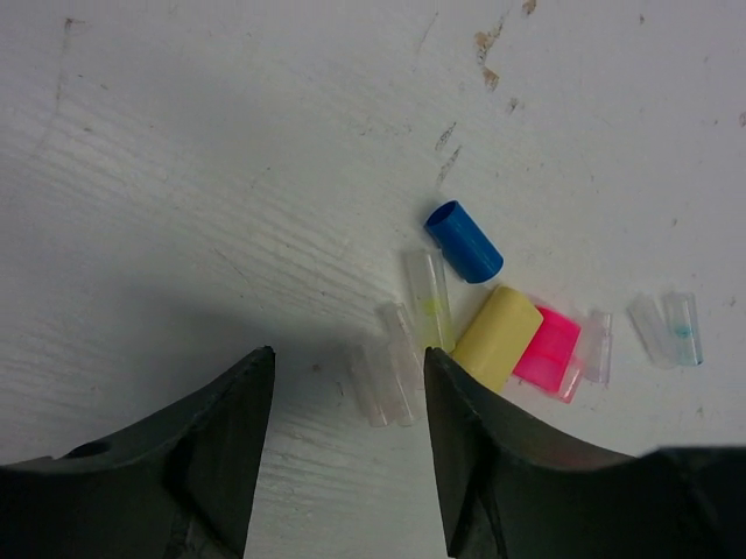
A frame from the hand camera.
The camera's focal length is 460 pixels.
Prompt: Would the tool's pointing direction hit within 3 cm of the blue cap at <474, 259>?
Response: No.

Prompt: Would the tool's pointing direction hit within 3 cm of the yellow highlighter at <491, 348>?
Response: No.

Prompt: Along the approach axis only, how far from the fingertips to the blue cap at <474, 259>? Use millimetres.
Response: I'd say 39 mm.

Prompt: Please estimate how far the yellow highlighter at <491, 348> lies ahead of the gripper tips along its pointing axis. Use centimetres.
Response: Around 1.5 cm to go.

